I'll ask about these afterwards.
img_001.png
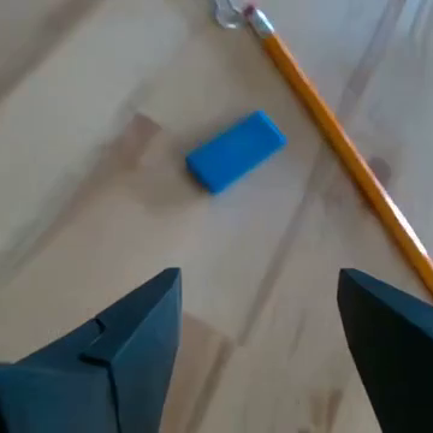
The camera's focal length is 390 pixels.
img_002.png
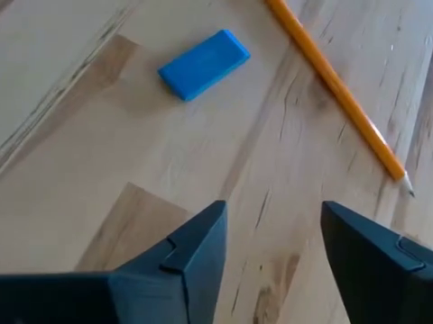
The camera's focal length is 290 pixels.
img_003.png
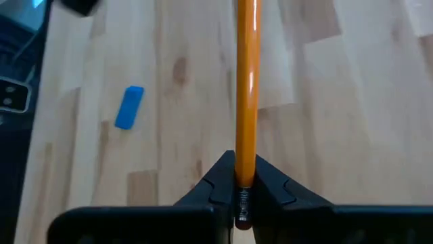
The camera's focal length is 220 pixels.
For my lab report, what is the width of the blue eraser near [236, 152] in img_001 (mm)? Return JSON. {"answer_mm": 20}
